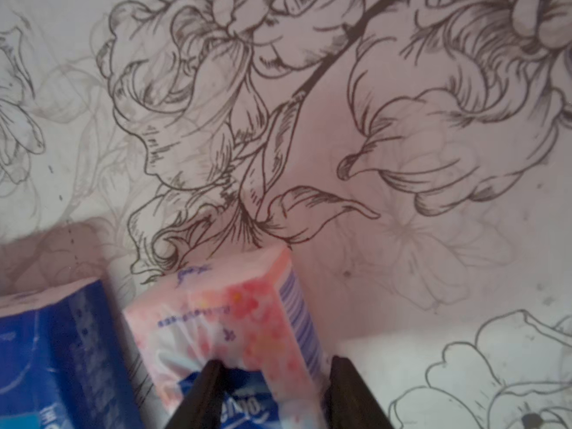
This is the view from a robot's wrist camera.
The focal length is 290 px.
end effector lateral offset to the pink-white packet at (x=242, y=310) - left by 1.1 centimetres
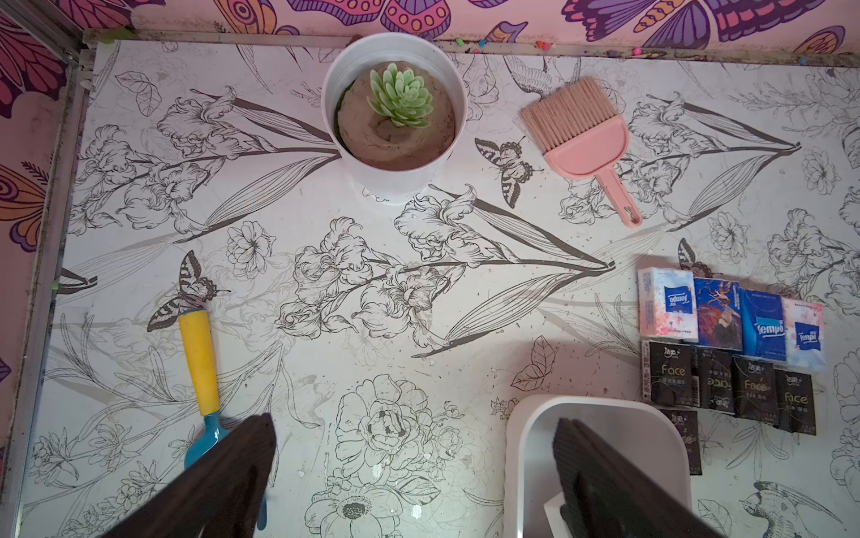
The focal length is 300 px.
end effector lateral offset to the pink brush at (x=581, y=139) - right by 21.2 centimetres
